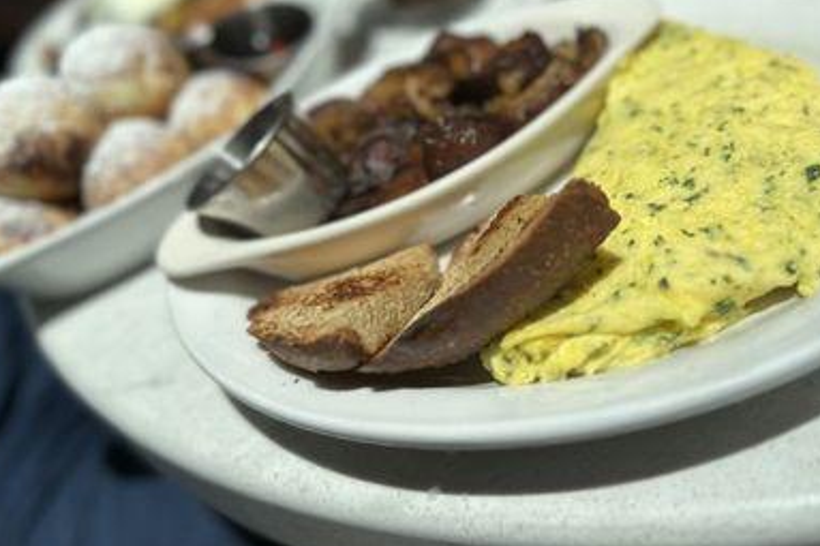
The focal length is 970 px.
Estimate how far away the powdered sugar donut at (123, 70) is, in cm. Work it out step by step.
Edge pixels: (57, 70), (189, 70)
True size ≈ 7.2 cm
Apparent size = 189 − 57 = 132 px
Distance = focal length × true size ÷ apparent size = 970 × 7.2 ÷ 132 = 52.9 cm
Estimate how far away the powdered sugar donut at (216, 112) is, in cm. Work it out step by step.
Edge pixels: (251, 78), (190, 144)
True size ≈ 4.7 cm
Apparent size = √((251 − 190)² + (144 − 78)²) = 90 px
Distance = focal length × true size ÷ apparent size = 970 × 4.7 ÷ 90 = 50.7 cm
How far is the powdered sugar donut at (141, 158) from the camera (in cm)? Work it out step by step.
Edge pixels: (81, 201), (183, 139)
True size ≈ 5.9 cm
Apparent size = √((183 − 81)² + (201 − 139)²) = 119 px
Distance = focal length × true size ÷ apparent size = 970 × 5.9 ÷ 119 = 48.1 cm
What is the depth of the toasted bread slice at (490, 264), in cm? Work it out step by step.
Edge pixels: (369, 373), (594, 183)
True size ≈ 8.7 cm
Apparent size = √((594 − 369)² + (373 − 183)²) = 294 px
Distance = focal length × true size ÷ apparent size = 970 × 8.7 ÷ 294 = 28.7 cm
